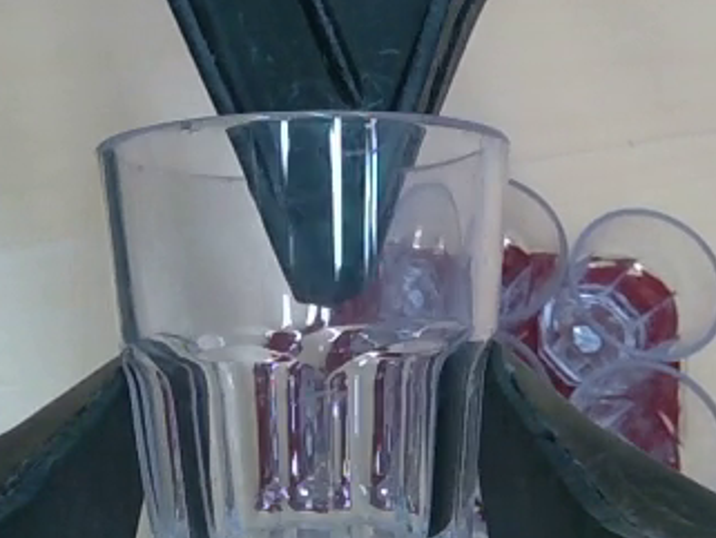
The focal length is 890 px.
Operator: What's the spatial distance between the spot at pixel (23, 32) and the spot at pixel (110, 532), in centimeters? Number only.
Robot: 39.1
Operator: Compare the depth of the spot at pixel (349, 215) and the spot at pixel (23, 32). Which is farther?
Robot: spot at pixel (23, 32)
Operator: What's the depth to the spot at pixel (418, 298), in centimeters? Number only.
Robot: 11.7
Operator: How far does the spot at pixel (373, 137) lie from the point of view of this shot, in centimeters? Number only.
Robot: 10.9
